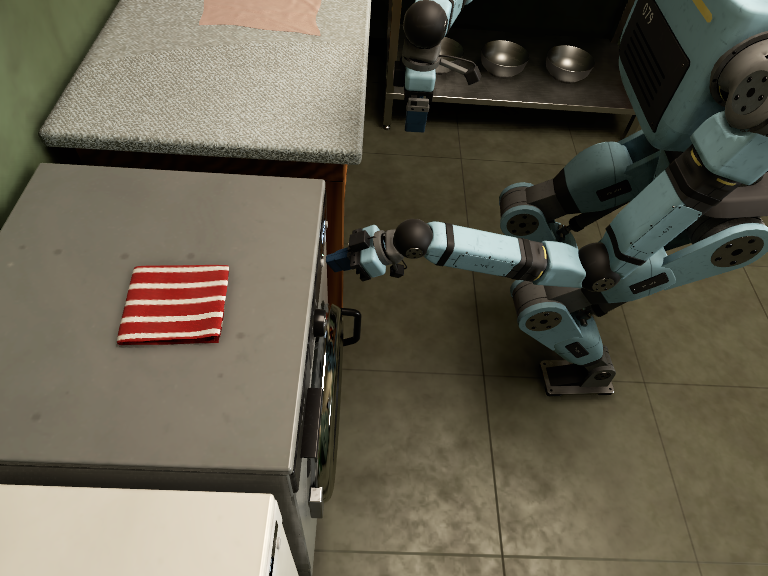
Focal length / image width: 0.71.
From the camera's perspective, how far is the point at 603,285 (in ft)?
3.689

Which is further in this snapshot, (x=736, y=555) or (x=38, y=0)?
(x=736, y=555)

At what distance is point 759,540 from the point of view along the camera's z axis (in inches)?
62.32

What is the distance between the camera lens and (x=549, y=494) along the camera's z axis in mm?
1623

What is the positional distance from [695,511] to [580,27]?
2.325 metres

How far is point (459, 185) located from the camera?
7.861ft

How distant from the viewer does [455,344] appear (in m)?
1.911

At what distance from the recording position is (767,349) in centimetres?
198.3

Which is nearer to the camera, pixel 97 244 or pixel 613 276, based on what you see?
pixel 97 244

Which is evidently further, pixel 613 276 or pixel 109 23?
pixel 109 23

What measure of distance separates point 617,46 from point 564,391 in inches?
76.44

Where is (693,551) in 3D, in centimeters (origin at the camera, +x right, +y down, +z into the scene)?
(86.9, 74.0, 155.3)

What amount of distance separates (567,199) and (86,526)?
135.5 cm

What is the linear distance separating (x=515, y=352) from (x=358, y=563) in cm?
84.8

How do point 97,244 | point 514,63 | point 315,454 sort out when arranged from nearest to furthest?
point 315,454
point 97,244
point 514,63

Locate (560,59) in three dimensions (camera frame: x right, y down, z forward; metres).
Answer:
(0.838, -1.085, 2.628)

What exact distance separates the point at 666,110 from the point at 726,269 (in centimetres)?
48.1

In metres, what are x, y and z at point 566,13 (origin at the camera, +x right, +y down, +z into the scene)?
(0.914, -1.375, 2.771)

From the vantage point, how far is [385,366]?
1842 mm

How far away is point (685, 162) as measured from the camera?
3.106 ft

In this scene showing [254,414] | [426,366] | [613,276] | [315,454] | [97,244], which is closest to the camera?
[254,414]

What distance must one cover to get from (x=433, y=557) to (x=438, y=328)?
2.429 ft

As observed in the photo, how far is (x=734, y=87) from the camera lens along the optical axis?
2.840 feet
